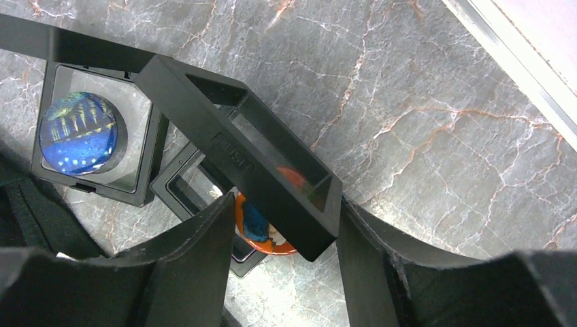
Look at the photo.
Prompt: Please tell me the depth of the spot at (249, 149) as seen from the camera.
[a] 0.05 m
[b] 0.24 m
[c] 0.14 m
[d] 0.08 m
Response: [d] 0.08 m

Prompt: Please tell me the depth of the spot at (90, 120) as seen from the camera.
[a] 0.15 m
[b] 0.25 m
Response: [a] 0.15 m

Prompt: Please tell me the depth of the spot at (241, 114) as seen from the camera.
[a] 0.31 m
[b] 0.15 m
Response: [b] 0.15 m

